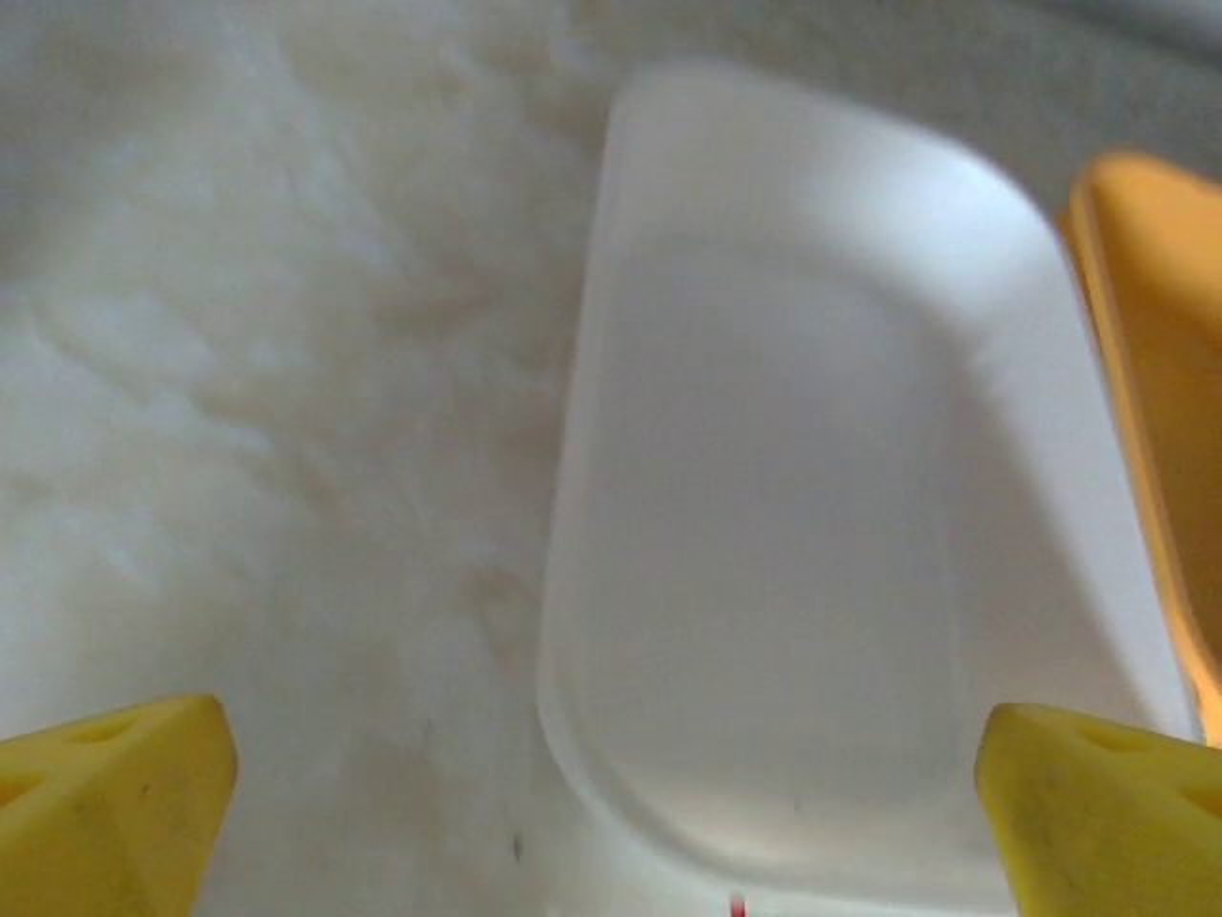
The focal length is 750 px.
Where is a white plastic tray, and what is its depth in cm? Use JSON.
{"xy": [802, 480], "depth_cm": 25.9}
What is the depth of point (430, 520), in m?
0.219
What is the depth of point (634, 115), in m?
0.244
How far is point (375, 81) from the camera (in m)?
0.294
